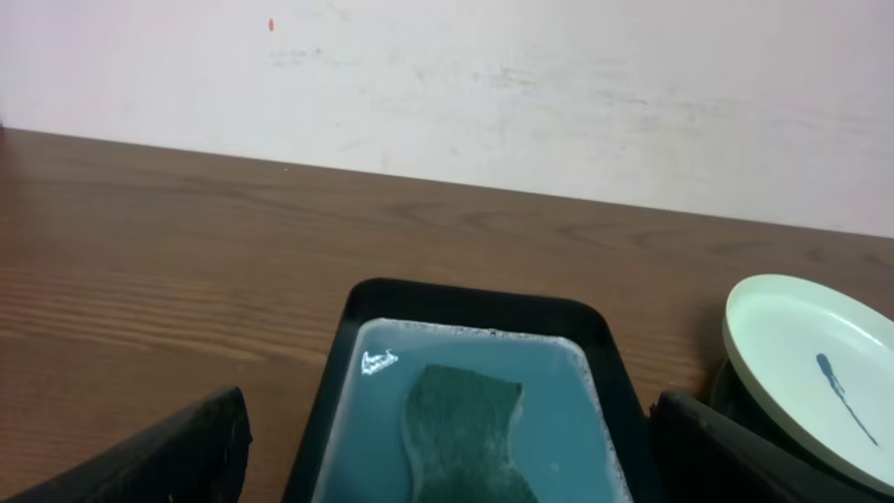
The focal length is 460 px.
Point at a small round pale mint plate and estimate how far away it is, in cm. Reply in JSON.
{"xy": [808, 341], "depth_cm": 36.5}
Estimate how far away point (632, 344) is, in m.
0.38
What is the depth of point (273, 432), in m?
0.27
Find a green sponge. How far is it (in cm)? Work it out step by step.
Location: (461, 404)
Endpoints: (402, 433), (509, 433)
Size in the image = 509 - 402 = 107 px
Real size ≈ 6.1 cm
Distance = focal length · real size / size in the image = 460 · 6.1 / 107 = 26.2 cm
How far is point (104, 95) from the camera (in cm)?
55.9
